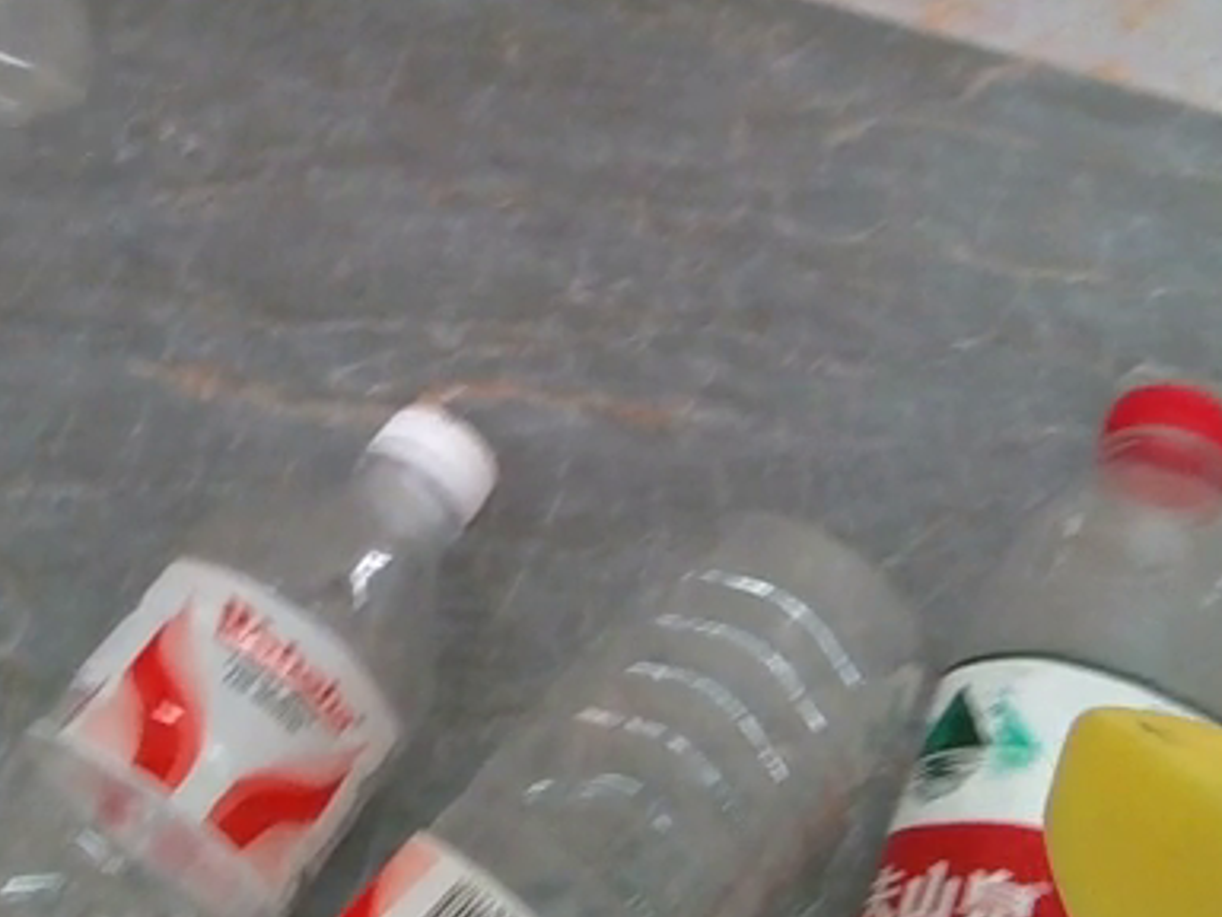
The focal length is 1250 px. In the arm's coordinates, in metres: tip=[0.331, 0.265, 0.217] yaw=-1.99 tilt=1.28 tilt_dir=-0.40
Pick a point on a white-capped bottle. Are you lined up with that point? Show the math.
White-capped bottle: at (252, 708)
Going straight down, the gripper lands: below the picture
Offset right in the picture ≈ -0.043 m
Offset up in the picture ≈ 0.081 m
Picture right, in the arm's axes = (cos(yaw), sin(yaw)) = (cos(-1.99), sin(-1.99)) = (-0.407, -0.913)
Picture up, in the arm's axes = (-sin(yaw), cos(yaw)) = (0.913, -0.407)
Move = offset right × picture right + offset up × picture up = -0.043 × (-0.407, -0.913) + 0.081 × (0.913, -0.407) = (0.091, 0.006) m
Target = tip + move = (0.331, 0.265) + (0.091, 0.006) = (0.422, 0.271) m
Distance to move = √(0.091² + 0.006²) = 0.091 m
Lined up (within 0.02 m)? 0.091 ≥ 0.02, so no
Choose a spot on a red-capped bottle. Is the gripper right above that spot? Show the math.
Red-capped bottle: at (994, 845)
Going straight down, the gripper lands: below the picture
Offset right in the picture ≈ 0.095 m
Offset up in the picture ≈ 0.054 m
Picture right, in the arm's axes = (cos(yaw), sin(yaw)) = (cos(-1.99), sin(-1.99)) = (-0.407, -0.913)
Picture up, in the arm's axes = (-sin(yaw), cos(yaw)) = (0.913, -0.407)
Move = offset right × picture right + offset up × picture up = 0.095 × (-0.407, -0.913) + 0.054 × (0.913, -0.407) = (0.011, -0.109) m
Target = tip + move = (0.331, 0.265) + (0.011, -0.109) = (0.342, 0.156) m
Distance to move = √(0.011² + (-0.109)²) = 0.110 m
Lined up (within 0.02 m)? 0.110 ≥ 0.02, so no
